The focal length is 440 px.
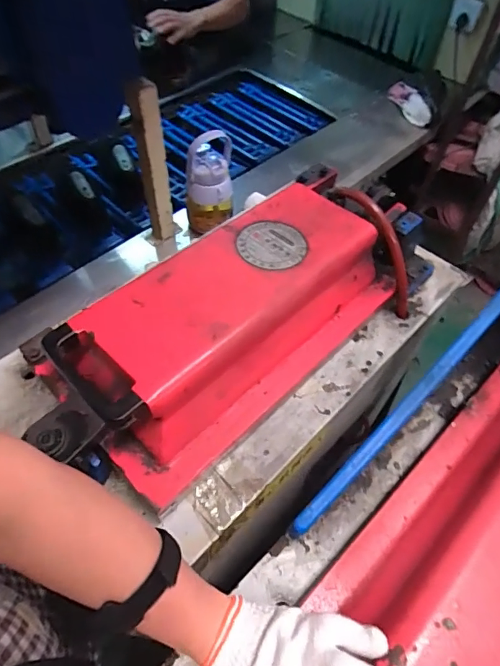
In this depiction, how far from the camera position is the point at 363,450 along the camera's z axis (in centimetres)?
49.1

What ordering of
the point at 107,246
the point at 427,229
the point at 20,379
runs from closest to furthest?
1. the point at 20,379
2. the point at 107,246
3. the point at 427,229

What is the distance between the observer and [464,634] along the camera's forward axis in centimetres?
34.8

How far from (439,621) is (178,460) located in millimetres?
296

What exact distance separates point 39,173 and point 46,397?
80.7 cm

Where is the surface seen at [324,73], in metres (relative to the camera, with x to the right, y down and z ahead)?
(0.248, -0.870, 1.464)

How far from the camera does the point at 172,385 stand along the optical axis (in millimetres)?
476

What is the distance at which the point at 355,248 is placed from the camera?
629 millimetres

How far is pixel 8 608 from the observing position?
397mm

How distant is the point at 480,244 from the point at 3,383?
1.586 m

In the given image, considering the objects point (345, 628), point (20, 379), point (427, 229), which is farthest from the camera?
point (427, 229)

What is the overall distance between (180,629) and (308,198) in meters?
0.568

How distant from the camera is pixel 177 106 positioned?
1.399m

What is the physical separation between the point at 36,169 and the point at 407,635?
1.257 meters

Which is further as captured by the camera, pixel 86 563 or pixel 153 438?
pixel 153 438

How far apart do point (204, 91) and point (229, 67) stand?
13.1 cm

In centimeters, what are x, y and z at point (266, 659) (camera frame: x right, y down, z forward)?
(1.3, 26.0, 34.8)

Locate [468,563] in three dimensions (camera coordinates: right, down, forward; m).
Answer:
(0.193, 0.203, 0.385)

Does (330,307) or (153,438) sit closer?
(153,438)

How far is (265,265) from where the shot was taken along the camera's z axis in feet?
1.913

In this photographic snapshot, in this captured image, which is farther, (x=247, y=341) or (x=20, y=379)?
(x=20, y=379)

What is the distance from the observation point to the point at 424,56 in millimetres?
1827

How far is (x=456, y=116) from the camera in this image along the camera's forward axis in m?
1.373
